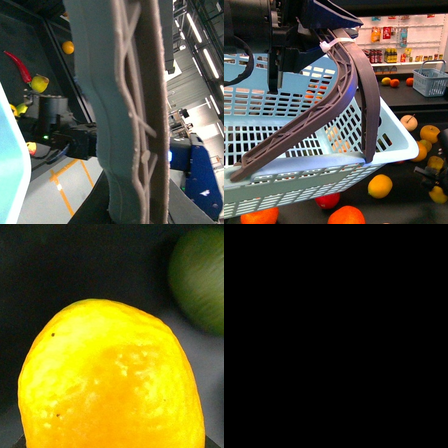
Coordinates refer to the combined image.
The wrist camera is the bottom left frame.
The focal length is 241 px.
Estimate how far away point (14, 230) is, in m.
0.23
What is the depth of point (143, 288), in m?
0.20
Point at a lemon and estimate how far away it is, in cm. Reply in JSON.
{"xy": [113, 401], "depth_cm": 5.9}
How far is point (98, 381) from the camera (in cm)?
6.0
